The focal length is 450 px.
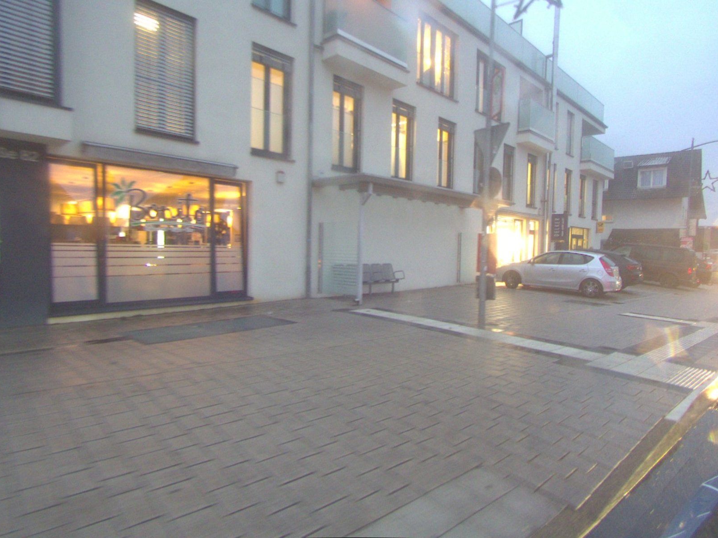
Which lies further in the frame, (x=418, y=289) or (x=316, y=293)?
(x=418, y=289)

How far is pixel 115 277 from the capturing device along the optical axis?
8.35 metres

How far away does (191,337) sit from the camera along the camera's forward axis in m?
6.66

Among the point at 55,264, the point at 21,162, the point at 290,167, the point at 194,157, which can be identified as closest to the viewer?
the point at 21,162

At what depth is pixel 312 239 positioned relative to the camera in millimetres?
11589

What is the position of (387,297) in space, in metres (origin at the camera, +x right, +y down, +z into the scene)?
(0.77, 0.73, 12.02)

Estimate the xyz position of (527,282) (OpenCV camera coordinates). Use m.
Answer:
(6.05, 0.48, 16.08)

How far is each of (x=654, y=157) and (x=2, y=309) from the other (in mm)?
45663

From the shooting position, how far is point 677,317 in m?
10.4

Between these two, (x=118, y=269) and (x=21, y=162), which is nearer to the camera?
(x=21, y=162)

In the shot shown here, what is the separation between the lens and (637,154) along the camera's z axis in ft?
135

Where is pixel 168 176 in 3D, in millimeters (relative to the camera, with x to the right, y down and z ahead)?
(-4229, -1971, 9842)

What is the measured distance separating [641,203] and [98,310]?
4115 centimetres

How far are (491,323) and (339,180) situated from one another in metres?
4.80

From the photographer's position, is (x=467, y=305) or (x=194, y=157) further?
(x=467, y=305)

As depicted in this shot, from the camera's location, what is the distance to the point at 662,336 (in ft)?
25.7

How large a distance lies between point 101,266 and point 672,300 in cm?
1637

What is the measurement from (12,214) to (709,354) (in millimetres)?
10807

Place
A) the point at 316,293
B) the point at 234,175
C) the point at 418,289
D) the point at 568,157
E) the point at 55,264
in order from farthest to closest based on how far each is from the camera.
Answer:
the point at 568,157 > the point at 418,289 > the point at 316,293 > the point at 234,175 > the point at 55,264

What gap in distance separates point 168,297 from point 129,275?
0.84m

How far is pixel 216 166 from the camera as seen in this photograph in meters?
9.25

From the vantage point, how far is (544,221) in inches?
879

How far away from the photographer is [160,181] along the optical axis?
10.7 meters
